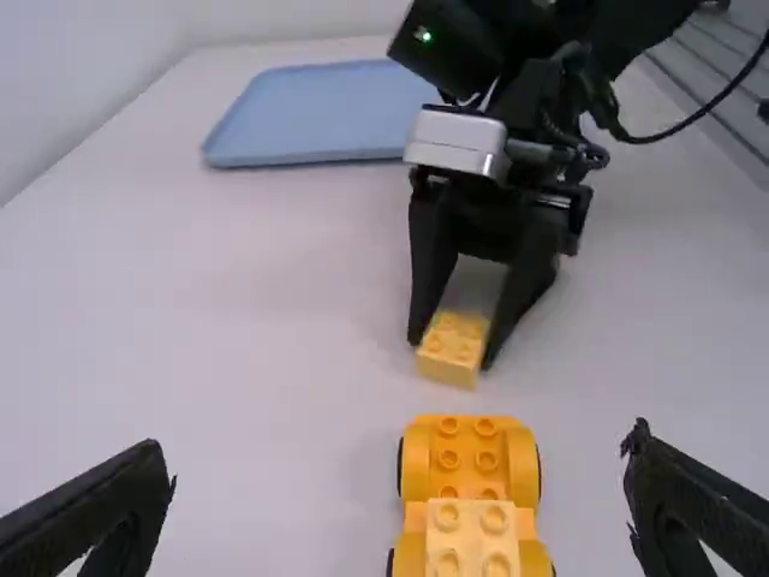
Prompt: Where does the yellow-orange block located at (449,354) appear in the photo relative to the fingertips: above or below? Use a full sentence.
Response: In the photo, the yellow-orange block located at (449,354) is above the fingertips.

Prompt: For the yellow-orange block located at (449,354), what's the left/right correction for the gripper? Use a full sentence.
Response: To line the gripper up with the yellow-orange block located at (449,354), it needs to move 0.029 metres to the right.

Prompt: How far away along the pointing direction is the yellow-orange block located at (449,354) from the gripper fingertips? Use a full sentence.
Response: The remaining forward travel before the fingers are even with the yellow-orange block located at (449,354) is 0.141 metres.

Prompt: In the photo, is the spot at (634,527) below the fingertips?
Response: Yes.

